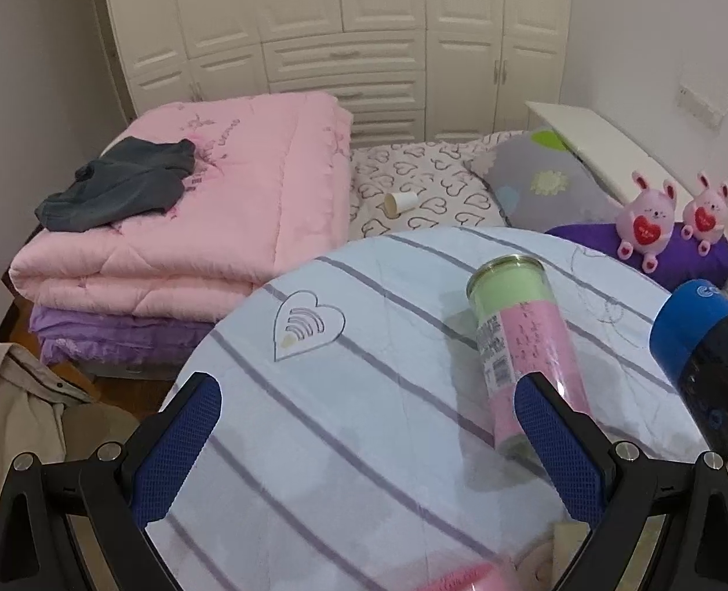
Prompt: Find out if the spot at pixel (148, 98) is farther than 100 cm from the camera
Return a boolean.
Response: True

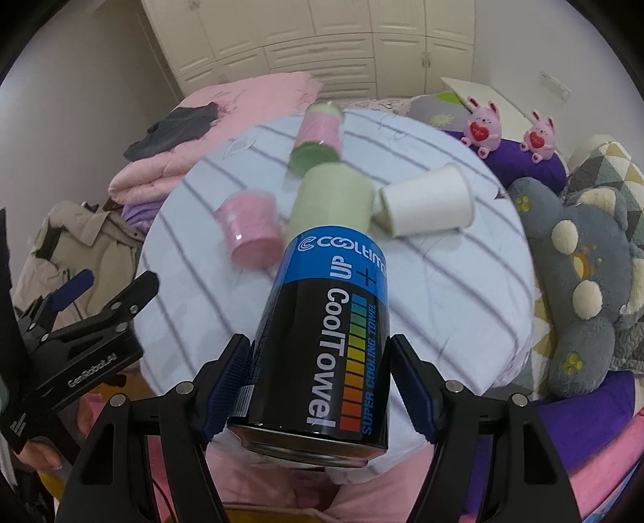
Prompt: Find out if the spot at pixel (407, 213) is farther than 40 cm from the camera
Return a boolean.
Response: False

